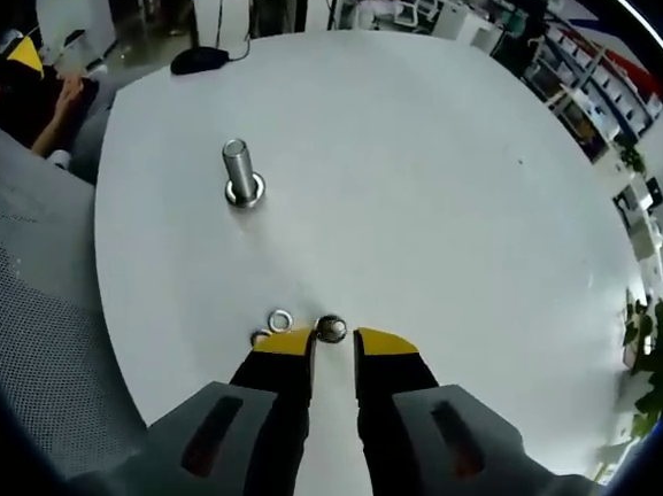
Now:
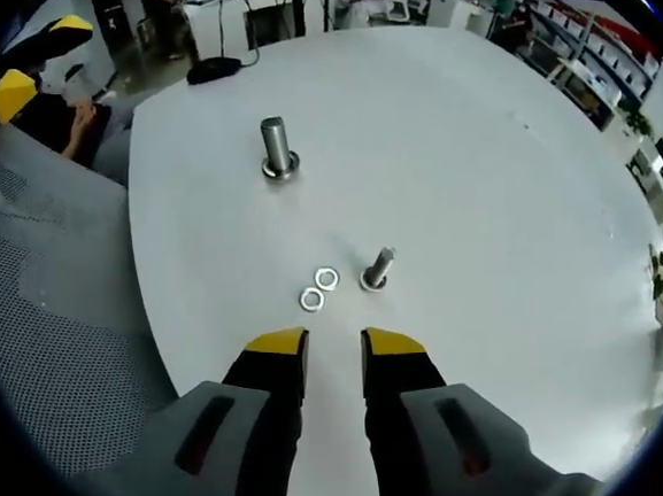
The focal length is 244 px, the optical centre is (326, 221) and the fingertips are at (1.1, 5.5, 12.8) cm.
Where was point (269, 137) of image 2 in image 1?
[231, 165]
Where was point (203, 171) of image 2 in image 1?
[169, 182]
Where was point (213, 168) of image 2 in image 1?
[178, 180]
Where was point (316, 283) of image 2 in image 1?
[270, 325]
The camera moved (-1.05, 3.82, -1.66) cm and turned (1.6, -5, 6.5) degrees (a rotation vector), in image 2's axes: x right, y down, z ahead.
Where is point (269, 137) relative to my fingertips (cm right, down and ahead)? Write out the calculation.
Match in image 1: (231, 165)
Lens distortion: small
Without the rotation = (231, 165) rotated by (-1.6, 5, -6.5) degrees = (250, 183)
Disparity in y = 183 - 137 = 46 px
Pixels from centre = 183 - 221 = -38 px
Depth = (focal length * move down - pixels from centre * move ahead) / disparity = (244 * 3.82 - (-38) * (-1.66)) / 46 = (932.08 - 63.08) / 46 = 869 / 46 = 18.9 cm
Right of the camera ~ -4.7 cm
Down from the camera ~ -7.0 cm
From the fingertips = (right, down, depth) - fingertips = (-4.7, -7.0, 18.9) - (1.1, 5.5, 12.8) = (-5.8, -12.5, 6.1) cm
Between the fingers? no
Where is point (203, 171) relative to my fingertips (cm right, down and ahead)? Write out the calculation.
Match in image 1: (169, 182)
Lens distortion: large, but it has little effect on this depth
Without the rotation = (169, 182) rotated by (-1.6, 5, -6.5) degrees = (195, 207)
Disparity in y = 207 - 171 = 36 px
Pixels from centre = 207 - 221 = -14 px
Depth = (focal length * move down - pixels from centre * move ahead) / disparity = (244 * 3.82 - (-14) * (-1.66)) / 36 = (932.08 - 23.24) / 36 = 908.84 / 36 = 25.2 cm
Right of the camera ~ -14.2 cm
Down from the camera ~ -5.8 cm
From the fingertips = (right, down, depth) - fingertips = (-14.2, -5.8, 25.2) - (1.1, 5.5, 12.8) = (-15.3, -11.3, 12.4) cm
Between the fingers? no
